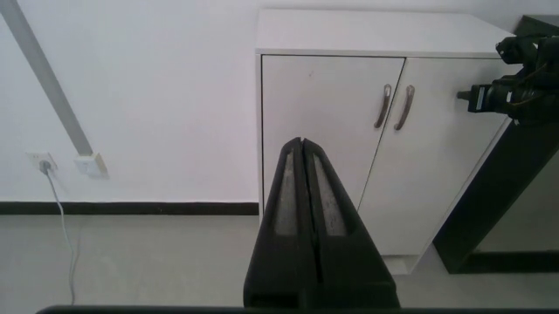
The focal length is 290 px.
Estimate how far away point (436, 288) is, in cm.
87.1
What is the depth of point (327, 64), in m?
0.43
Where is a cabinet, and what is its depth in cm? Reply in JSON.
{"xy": [332, 131], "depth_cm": 51.0}
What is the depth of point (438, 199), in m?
0.64
